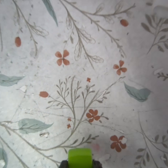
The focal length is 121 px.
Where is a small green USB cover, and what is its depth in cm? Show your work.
Pixel: (79, 161)
Opposite edges: (68, 162), (92, 161)
Span in pixels = √((92 - 68)² + (162 - 161)²) = 24 px
Physical span ≈ 1.8 cm
Distance from the camera = focal length · physical span / span in pixels = 121 · 1.8 / 24 = 9.1 cm
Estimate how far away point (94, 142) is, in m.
0.119
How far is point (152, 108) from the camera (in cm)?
12.0
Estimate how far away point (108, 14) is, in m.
0.112
